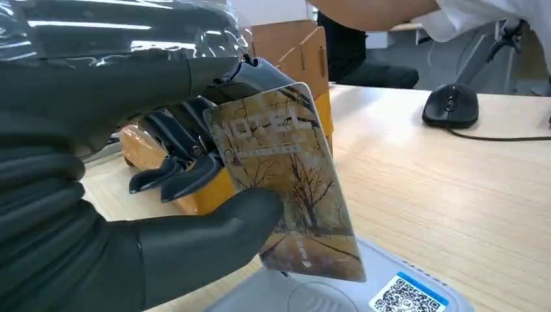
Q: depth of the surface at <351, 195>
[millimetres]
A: 272
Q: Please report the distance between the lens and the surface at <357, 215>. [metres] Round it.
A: 0.24
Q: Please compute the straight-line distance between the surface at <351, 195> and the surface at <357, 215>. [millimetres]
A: 30
